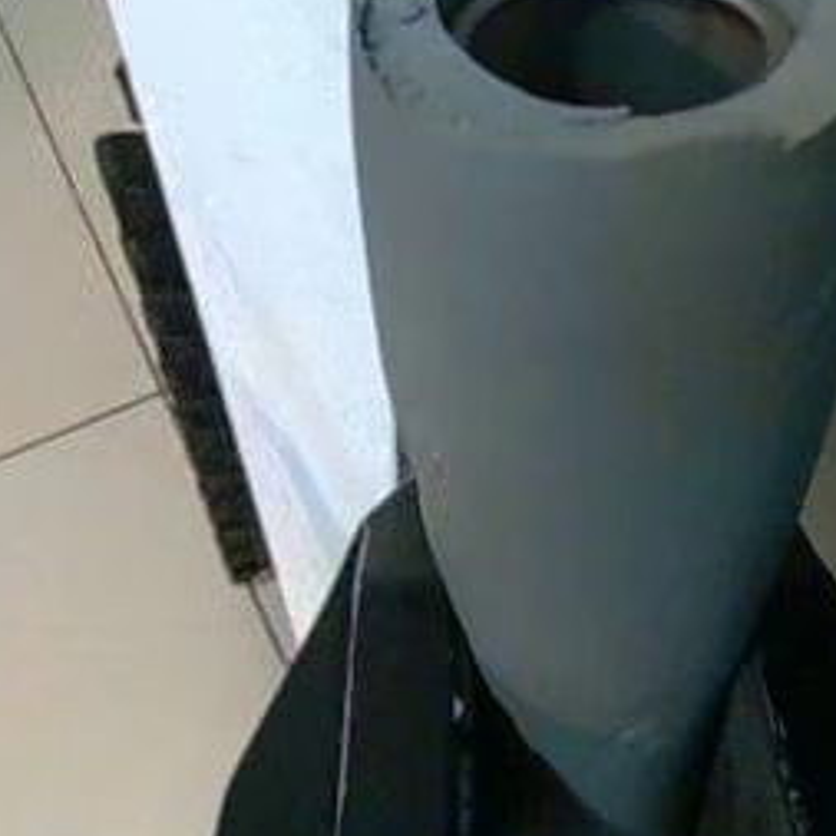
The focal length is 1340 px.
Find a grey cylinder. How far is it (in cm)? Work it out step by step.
Pixel: (622, 67)
Edge pixels: (377, 314), (833, 390)
Apparent size = sqrt((833 - 377)^2 + (390 - 314)^2) = 462 px
Actual size ≈ 2.2 cm
Distance from the camera = focal length * actual size / apparent size = 1340 * 2.2 / 462 = 6.4 cm
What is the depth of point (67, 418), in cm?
91.2
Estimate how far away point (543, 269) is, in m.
0.06
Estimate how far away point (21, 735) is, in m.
0.81
